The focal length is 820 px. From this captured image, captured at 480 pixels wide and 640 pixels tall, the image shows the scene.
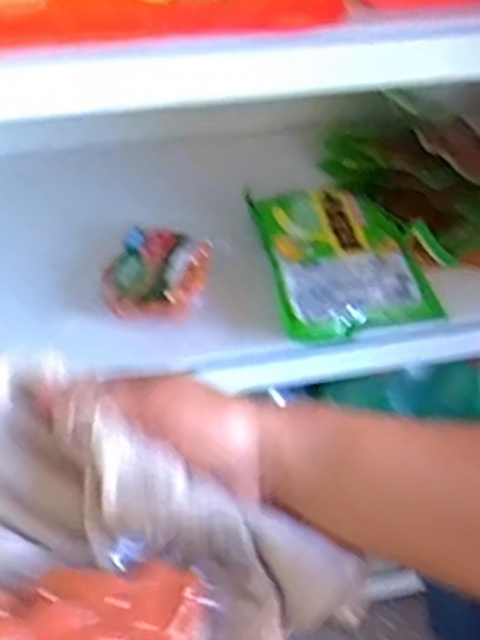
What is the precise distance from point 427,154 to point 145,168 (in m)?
0.297

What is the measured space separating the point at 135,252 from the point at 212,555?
0.428 metres

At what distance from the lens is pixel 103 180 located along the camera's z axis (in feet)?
2.901

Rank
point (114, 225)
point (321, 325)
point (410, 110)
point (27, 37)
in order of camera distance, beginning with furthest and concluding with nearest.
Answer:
1. point (114, 225)
2. point (410, 110)
3. point (321, 325)
4. point (27, 37)

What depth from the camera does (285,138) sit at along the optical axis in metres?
0.864

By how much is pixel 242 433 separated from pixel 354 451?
53 mm

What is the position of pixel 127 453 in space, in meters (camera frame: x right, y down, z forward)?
(-0.046, 0.056, 0.364)

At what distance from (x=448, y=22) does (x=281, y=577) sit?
12.95 inches

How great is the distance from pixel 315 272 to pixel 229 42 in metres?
0.306

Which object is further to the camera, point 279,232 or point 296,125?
point 296,125

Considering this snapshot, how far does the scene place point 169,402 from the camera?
1.271 ft

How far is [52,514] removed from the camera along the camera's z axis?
38.0 centimetres

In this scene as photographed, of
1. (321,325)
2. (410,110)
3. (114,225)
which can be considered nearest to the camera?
(321,325)

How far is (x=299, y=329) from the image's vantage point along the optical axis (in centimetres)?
71.2

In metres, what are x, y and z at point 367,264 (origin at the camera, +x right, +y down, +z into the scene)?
(0.120, -0.052, 0.763)

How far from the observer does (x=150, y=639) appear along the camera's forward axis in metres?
0.355

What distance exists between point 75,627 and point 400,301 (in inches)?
18.32

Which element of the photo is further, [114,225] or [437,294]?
[114,225]

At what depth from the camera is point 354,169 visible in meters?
0.839

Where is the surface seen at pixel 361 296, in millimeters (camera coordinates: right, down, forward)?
(110, -21, 733)

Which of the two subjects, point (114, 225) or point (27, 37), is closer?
point (27, 37)

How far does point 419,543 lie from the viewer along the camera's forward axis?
0.387m

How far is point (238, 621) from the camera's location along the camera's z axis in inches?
15.46
